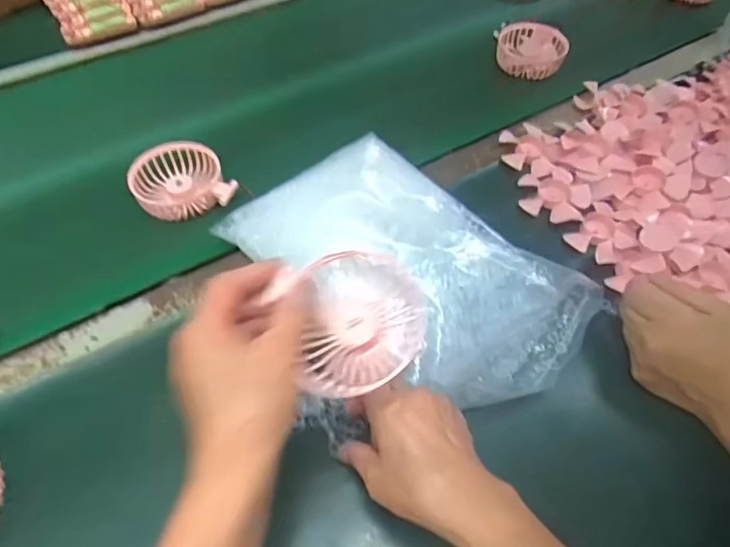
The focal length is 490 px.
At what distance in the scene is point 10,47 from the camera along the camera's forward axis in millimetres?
735

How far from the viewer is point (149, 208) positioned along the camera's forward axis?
0.49 metres

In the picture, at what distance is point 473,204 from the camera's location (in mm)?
524

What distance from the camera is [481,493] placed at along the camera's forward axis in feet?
0.93

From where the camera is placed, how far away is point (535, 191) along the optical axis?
52.1 cm

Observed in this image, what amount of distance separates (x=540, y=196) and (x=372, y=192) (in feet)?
0.64

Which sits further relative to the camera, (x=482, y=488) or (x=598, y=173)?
(x=598, y=173)

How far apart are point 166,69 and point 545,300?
0.62 meters

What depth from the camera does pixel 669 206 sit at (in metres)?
0.48

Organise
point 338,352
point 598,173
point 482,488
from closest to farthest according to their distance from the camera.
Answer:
point 482,488, point 338,352, point 598,173

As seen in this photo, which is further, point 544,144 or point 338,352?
point 544,144

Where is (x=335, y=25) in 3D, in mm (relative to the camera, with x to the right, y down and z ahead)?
(-37, -309, 613)

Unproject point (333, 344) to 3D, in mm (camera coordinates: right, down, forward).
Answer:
(-20, 45, 314)

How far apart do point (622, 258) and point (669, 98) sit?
27.2cm

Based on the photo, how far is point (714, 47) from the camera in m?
0.71

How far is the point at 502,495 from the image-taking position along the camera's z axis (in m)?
0.29

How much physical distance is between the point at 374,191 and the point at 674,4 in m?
0.73

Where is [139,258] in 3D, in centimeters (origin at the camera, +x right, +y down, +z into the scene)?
(-23.6, -1.5, 51.5)

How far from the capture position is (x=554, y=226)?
0.50m

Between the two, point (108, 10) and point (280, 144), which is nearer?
point (280, 144)

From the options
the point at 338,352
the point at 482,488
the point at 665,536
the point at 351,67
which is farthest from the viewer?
the point at 351,67

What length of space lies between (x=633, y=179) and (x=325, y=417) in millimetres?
398

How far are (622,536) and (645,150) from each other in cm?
37.8
